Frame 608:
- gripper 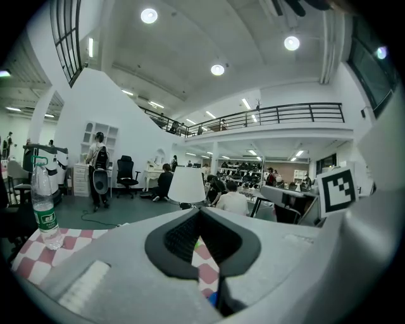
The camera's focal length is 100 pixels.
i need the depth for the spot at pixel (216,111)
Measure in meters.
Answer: 6.77 meters
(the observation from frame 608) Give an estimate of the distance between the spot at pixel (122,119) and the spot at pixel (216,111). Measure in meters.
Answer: 6.22 meters
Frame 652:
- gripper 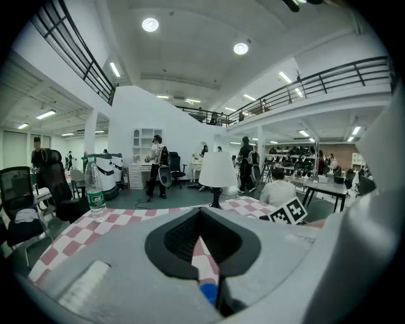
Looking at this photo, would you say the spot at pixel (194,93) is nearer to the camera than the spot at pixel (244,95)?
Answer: no
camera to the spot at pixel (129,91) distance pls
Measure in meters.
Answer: 2.58 meters
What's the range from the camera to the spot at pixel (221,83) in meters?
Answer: 5.35 meters
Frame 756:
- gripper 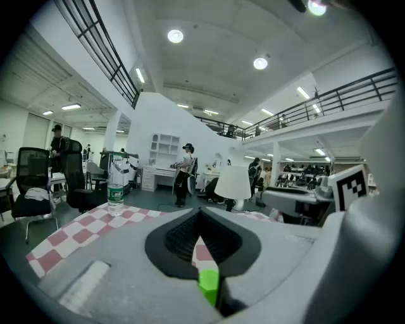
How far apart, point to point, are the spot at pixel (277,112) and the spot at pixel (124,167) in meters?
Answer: 8.74 meters
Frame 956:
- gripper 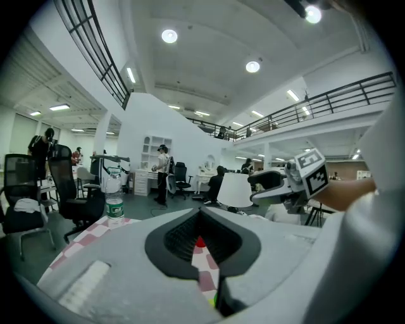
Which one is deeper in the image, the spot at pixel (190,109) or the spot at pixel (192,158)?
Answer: the spot at pixel (190,109)
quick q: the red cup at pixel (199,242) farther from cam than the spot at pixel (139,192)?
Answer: no
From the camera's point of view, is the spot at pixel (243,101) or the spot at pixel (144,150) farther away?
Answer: the spot at pixel (243,101)
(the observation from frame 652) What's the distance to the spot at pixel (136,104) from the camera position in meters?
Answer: 2.72 meters
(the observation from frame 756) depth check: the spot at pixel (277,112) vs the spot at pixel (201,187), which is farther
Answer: the spot at pixel (277,112)
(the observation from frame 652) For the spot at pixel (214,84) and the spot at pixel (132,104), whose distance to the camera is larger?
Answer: the spot at pixel (214,84)
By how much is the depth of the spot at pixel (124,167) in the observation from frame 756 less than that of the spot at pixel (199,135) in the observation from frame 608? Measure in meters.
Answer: 2.96 meters
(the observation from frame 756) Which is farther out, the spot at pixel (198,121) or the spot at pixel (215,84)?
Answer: the spot at pixel (215,84)
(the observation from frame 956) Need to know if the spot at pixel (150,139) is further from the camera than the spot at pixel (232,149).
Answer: no
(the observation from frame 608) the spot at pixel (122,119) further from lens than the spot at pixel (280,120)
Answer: no
